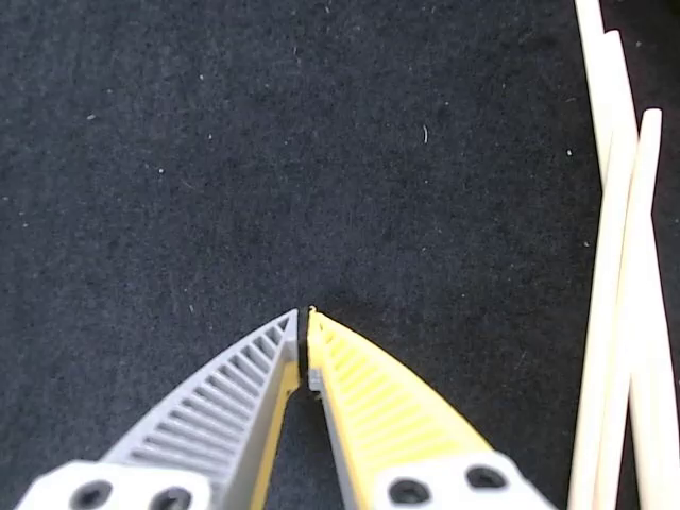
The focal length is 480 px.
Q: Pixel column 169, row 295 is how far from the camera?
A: 13.4 centimeters
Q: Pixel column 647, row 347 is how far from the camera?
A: 13.2 centimeters
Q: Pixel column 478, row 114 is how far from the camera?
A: 14.3 centimeters
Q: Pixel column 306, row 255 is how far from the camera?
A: 13.6 centimeters
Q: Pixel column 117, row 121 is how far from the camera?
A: 13.9 centimeters
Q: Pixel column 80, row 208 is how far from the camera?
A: 13.5 centimeters
